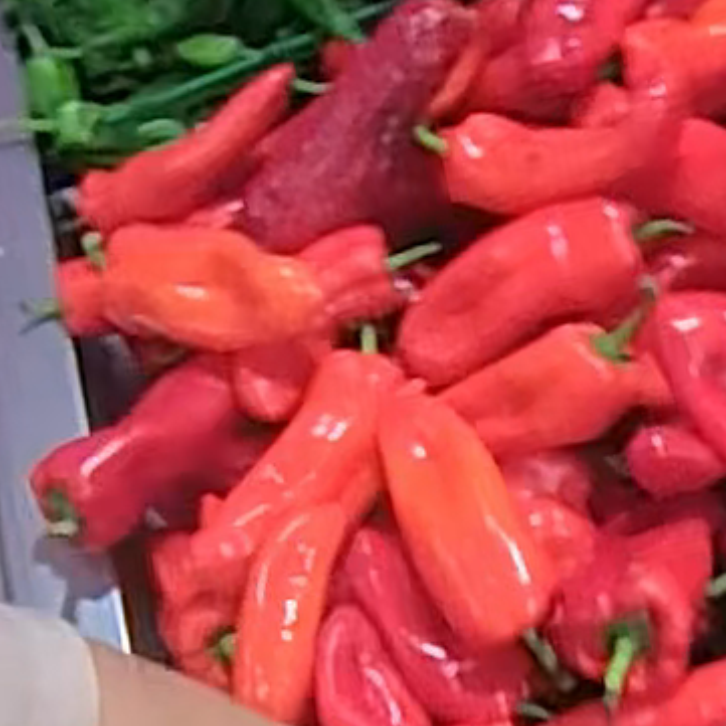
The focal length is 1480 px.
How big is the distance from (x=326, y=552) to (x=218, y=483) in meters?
0.093

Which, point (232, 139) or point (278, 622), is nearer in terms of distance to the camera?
point (278, 622)

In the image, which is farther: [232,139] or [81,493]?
[232,139]

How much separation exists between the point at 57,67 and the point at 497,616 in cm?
47.3

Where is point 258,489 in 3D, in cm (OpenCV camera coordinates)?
(-4.9, 6.0, 70.9)

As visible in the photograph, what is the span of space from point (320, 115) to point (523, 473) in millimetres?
218

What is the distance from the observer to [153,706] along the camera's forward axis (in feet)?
1.488

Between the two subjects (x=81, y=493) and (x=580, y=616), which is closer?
(x=580, y=616)

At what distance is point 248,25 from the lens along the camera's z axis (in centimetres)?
85.6

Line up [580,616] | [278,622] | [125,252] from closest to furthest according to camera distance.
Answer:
[580,616] < [278,622] < [125,252]

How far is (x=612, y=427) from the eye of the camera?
2.301 feet

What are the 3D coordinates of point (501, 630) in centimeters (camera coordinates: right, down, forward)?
(6.0, 11.6, 63.4)

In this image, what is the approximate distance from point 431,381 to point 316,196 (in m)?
0.117

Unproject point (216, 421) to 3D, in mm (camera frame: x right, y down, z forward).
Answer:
(-72, 29, 745)

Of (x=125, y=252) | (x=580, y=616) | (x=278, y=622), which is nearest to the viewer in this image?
(x=580, y=616)

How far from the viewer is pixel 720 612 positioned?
2.254ft

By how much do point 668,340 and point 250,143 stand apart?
26.8 cm

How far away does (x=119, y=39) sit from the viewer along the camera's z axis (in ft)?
2.837

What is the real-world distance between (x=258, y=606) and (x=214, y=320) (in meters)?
0.148

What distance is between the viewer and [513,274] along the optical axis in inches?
27.74

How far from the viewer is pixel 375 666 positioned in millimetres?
669

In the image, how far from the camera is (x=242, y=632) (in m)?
0.698

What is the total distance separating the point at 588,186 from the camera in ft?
2.306
